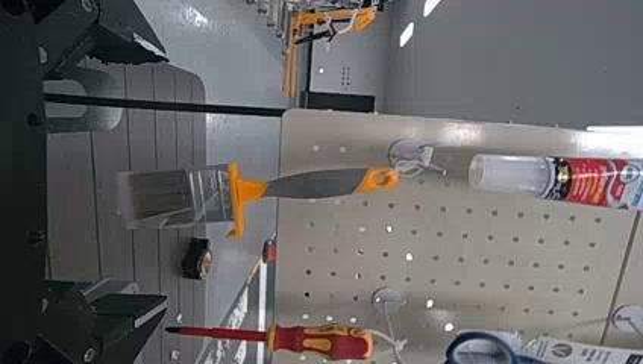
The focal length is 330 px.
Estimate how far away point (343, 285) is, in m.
0.386
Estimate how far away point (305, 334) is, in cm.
31.2
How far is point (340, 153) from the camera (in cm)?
35.6
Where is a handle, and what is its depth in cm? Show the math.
Pixel: (338, 342)
Edges: (267, 342), (372, 342)
Span in the image = 372 - 267 = 105 px
Actual span: about 9.9 cm
Distance from the camera = focal length * actual span / span in the image = 330 * 9.9 / 105 = 31.1 cm
